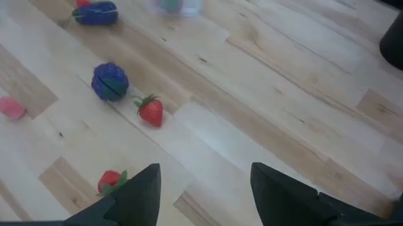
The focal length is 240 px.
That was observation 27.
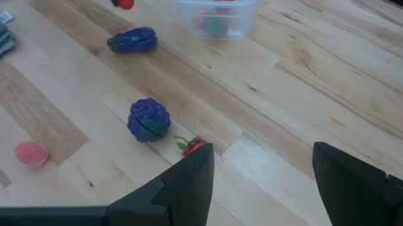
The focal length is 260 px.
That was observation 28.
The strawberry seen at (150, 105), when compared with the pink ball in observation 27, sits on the right.
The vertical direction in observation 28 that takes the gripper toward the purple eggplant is up.
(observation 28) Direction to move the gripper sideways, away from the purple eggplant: right.
